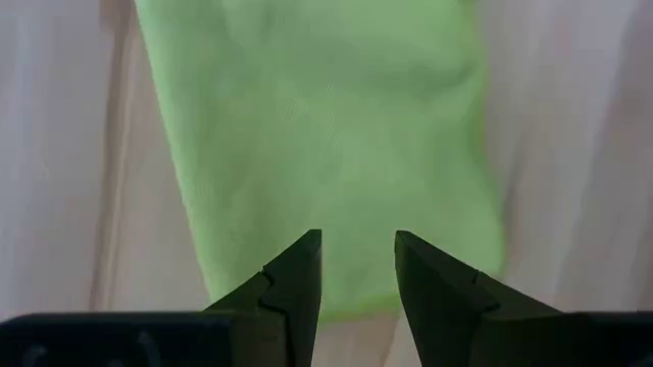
What's the left-right, up-down, front-back correction to get the jaws on the green towel at x=320, y=91? Use centimetres. Positive means left and down and forward.
(1.4, -4.5, 5.7)
